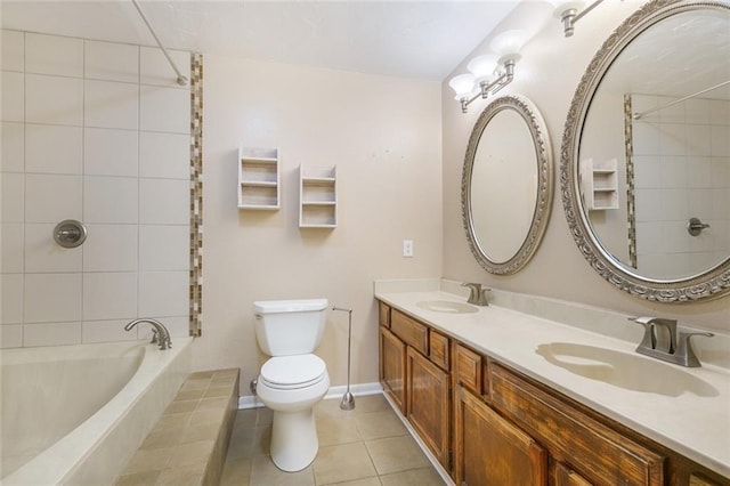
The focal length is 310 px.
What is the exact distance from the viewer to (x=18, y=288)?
6.05 feet

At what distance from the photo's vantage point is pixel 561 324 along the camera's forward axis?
137 centimetres

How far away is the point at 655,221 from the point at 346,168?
69.0 inches

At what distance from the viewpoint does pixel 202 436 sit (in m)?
1.41

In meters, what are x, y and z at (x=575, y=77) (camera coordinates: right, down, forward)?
(0.90, -0.71, 1.34)

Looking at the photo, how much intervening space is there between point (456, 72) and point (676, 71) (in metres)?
1.48

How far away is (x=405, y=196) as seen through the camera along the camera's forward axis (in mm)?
2428

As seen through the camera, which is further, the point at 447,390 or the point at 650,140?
the point at 447,390

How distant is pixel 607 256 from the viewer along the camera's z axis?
1189 millimetres

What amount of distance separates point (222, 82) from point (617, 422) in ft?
8.44

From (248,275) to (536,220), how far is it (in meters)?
1.79

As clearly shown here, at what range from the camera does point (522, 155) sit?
164 centimetres

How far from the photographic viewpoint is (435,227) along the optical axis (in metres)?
2.48

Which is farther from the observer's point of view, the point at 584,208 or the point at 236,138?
the point at 236,138

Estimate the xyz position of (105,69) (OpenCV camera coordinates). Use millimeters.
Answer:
(-1629, -1092, 1960)

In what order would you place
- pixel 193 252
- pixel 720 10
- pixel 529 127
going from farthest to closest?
pixel 193 252, pixel 529 127, pixel 720 10

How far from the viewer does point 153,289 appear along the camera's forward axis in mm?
2023

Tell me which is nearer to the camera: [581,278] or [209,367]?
[581,278]

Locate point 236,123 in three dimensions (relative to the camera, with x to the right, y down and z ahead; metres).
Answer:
(-0.88, -0.82, 2.14)

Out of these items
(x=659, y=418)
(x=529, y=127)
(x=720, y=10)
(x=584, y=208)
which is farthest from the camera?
(x=529, y=127)

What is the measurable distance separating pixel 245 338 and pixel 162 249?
0.80 meters

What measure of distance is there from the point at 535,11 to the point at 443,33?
0.52m

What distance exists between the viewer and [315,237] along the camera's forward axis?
7.40 feet
